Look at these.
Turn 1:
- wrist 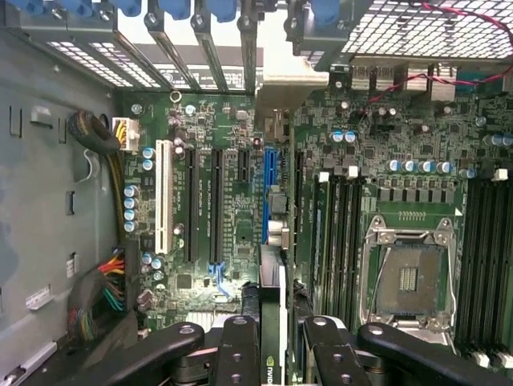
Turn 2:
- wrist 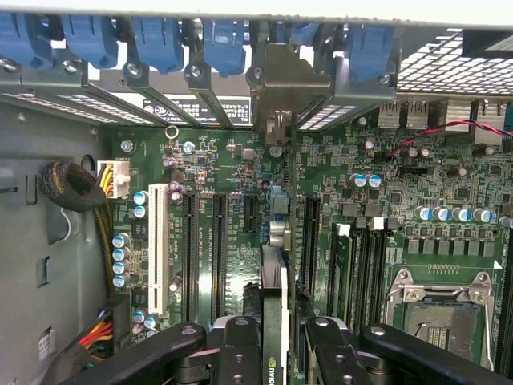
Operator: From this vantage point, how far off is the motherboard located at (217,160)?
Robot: Depth: 21.2 centimeters.
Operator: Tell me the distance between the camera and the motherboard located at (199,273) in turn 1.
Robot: Looks like 25.4 centimeters.
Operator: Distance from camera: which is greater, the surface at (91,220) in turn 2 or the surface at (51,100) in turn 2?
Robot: I'd go with the surface at (91,220) in turn 2.
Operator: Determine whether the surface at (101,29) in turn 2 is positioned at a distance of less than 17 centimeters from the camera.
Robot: yes
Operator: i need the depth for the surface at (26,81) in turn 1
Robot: Maybe 15.1 centimeters.
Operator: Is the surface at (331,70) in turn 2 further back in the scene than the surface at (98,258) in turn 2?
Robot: no
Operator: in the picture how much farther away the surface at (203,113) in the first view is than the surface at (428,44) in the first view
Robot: 5.7 centimeters.
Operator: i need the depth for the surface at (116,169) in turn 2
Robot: 19.1 centimeters from the camera.
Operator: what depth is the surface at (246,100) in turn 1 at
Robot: About 24.5 centimeters from the camera.
